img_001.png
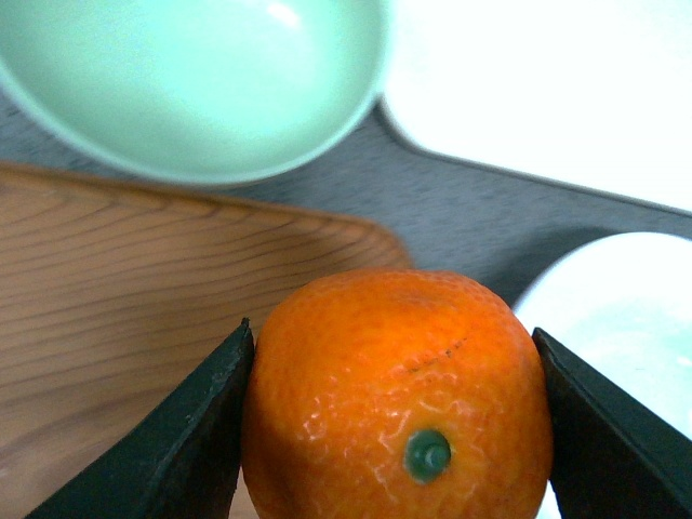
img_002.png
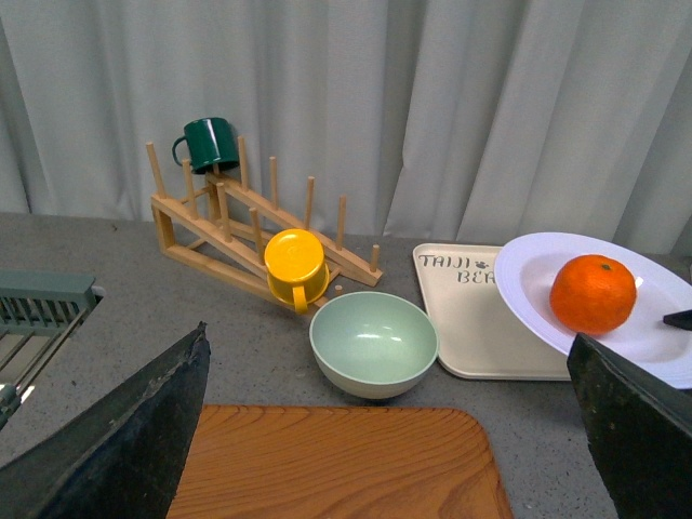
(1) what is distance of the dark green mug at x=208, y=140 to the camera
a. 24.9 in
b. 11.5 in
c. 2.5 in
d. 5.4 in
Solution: a.
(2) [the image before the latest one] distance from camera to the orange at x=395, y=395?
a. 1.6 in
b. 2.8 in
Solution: b.
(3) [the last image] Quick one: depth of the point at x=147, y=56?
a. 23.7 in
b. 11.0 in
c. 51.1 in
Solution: a.
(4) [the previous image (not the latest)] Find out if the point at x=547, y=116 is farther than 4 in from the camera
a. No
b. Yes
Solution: b.
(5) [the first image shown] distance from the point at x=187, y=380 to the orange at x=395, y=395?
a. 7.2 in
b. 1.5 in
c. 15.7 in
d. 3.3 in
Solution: b.
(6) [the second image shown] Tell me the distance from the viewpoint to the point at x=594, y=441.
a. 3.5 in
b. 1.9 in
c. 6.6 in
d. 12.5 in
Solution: a.
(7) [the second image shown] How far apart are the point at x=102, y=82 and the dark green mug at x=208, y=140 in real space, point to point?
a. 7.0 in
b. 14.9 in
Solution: a.
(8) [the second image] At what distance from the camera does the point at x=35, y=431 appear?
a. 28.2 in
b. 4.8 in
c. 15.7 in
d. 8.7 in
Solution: c.
